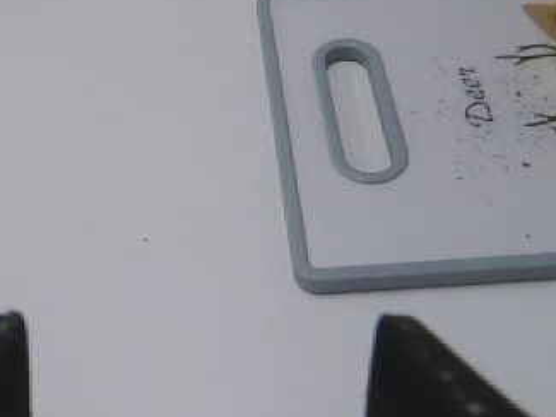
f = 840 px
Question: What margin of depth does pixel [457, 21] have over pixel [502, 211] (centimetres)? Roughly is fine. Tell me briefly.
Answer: Just about 9cm.

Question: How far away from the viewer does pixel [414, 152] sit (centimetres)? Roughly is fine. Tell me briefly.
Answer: Estimated at 46cm.

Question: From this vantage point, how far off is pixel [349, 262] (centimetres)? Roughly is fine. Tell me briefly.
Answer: Around 41cm.

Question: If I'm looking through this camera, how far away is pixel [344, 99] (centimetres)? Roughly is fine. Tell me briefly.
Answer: 49cm or so.

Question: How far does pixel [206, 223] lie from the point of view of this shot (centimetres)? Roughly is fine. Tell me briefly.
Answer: Roughly 43cm from the viewpoint.

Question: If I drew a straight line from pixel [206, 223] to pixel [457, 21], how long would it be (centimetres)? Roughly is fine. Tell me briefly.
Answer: Around 21cm, point to point.

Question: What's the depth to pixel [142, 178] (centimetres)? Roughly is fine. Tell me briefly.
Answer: Roughly 45cm from the viewpoint.

